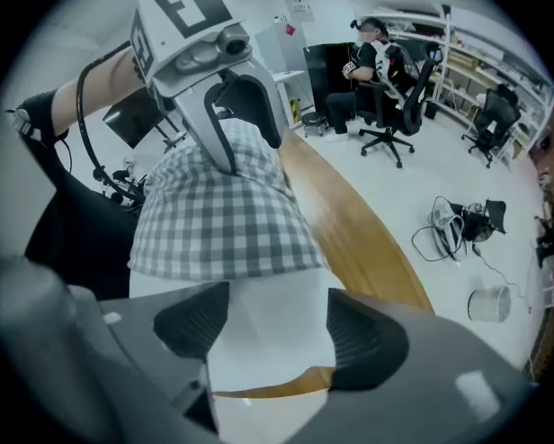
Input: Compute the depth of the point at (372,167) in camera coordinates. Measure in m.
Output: 1.098 m
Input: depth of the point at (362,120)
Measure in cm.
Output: 145.1 cm
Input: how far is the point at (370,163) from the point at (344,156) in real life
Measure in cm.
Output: 27.2 cm
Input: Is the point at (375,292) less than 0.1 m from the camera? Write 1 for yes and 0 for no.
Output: 0
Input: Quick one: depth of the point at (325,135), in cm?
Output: 148.0 cm
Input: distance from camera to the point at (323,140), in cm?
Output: 147.4 cm
